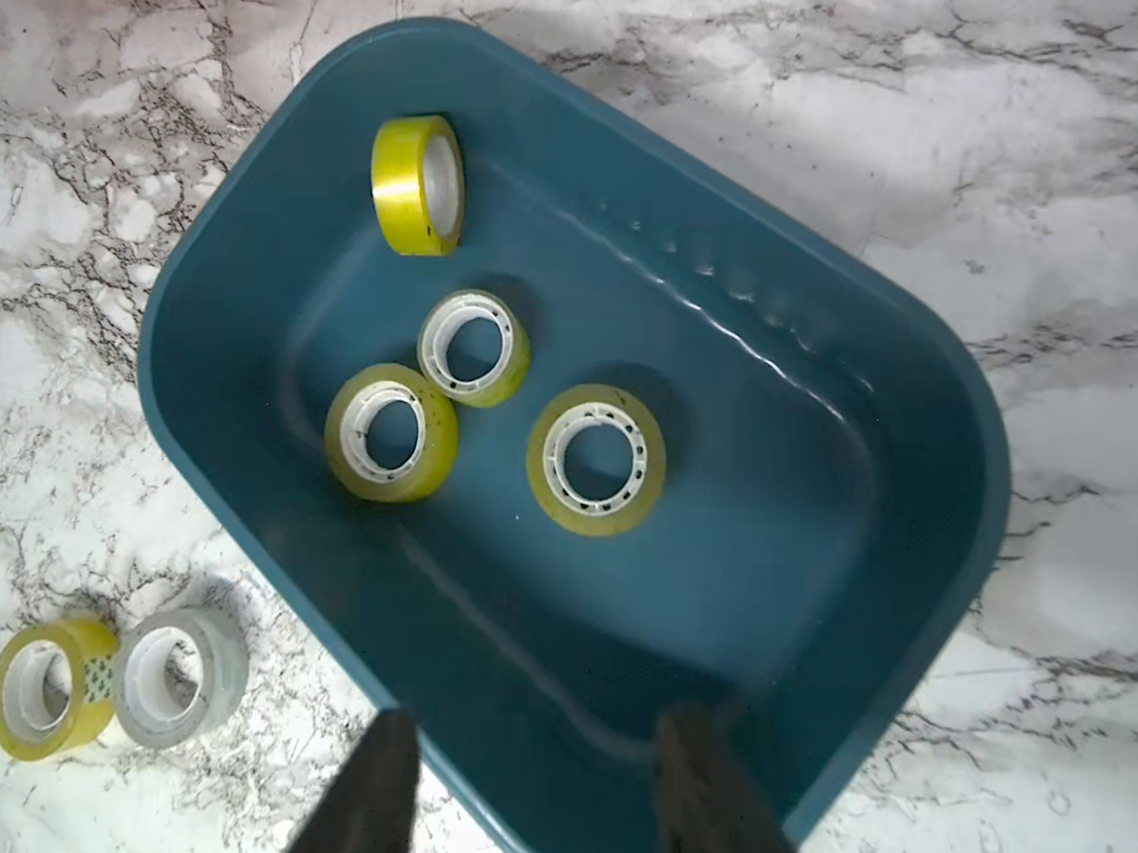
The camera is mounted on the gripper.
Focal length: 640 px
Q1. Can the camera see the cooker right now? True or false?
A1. False

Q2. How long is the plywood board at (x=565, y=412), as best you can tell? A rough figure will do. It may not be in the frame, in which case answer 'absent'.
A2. absent

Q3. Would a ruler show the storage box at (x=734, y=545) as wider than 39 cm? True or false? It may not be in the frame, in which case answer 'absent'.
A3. False

